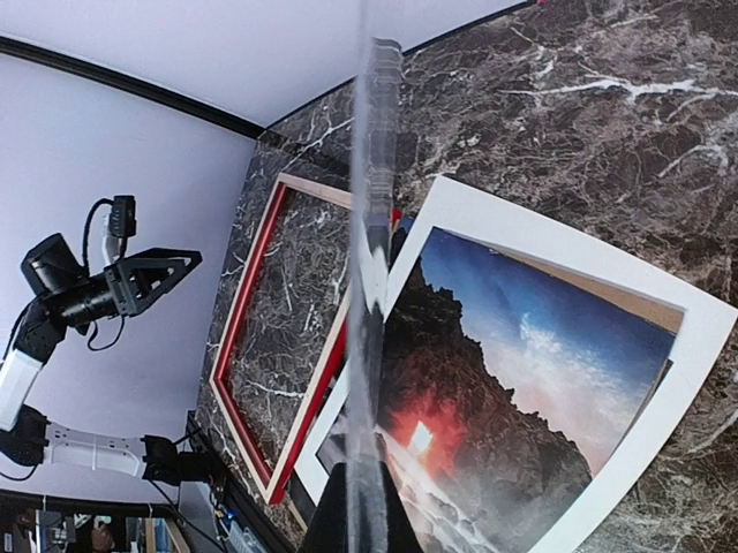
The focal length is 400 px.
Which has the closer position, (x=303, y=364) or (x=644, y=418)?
(x=644, y=418)

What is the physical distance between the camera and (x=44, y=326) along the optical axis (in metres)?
0.40

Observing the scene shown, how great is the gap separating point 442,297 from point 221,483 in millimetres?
564

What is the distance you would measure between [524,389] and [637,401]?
0.09 m

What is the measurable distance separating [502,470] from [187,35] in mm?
769

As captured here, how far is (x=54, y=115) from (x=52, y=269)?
52.2cm

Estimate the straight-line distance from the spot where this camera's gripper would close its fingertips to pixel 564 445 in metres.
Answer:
0.21

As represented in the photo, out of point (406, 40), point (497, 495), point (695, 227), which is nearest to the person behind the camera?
point (695, 227)

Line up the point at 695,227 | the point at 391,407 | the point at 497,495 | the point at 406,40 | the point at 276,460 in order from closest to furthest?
1. the point at 695,227
2. the point at 497,495
3. the point at 391,407
4. the point at 406,40
5. the point at 276,460

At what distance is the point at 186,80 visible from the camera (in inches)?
28.64

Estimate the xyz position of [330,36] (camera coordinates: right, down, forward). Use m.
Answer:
(-0.043, -0.368, 0.525)

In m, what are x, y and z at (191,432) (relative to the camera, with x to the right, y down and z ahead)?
(-0.394, 0.367, 0.830)

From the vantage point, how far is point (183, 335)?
86.8cm

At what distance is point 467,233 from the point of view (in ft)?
1.16

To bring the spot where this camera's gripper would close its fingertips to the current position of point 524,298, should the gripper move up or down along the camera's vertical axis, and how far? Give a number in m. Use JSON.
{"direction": "up", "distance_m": 0.035}

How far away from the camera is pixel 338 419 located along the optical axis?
0.44 m

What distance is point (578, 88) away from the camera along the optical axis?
28.4 centimetres

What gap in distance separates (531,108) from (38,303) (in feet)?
2.05

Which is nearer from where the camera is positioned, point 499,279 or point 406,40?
point 499,279

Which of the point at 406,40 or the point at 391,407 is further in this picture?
the point at 406,40

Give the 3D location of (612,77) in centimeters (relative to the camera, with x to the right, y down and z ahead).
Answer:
(21.6, -17.0, 25.8)

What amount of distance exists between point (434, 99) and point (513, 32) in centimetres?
12.6

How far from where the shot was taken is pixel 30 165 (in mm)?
625

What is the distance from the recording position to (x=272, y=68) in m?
0.65

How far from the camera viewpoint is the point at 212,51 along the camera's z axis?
2.000 feet

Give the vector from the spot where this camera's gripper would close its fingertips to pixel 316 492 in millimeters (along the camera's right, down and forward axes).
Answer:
(-52, 211, 339)

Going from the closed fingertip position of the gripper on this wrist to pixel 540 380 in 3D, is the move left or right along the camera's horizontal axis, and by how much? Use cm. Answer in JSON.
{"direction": "right", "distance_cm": 13.4}
